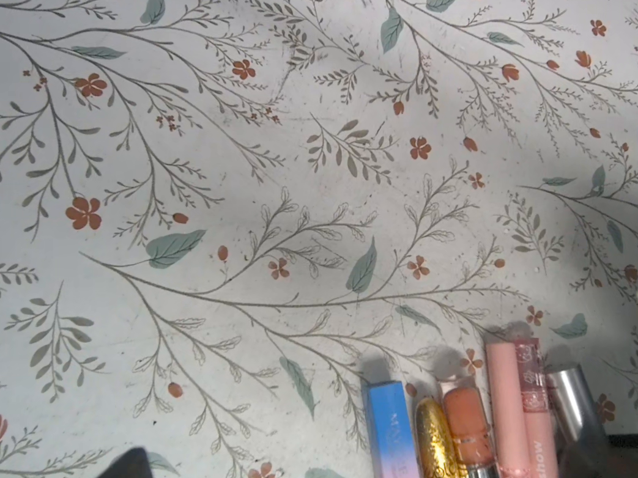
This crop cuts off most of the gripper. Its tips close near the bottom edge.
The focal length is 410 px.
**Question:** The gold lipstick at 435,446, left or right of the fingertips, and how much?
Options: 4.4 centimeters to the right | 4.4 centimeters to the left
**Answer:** 4.4 centimeters to the right

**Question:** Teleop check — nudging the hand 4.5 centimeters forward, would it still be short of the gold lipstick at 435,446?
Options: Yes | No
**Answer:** Yes

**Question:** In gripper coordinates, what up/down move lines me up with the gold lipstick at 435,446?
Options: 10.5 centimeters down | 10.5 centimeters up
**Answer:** 10.5 centimeters down

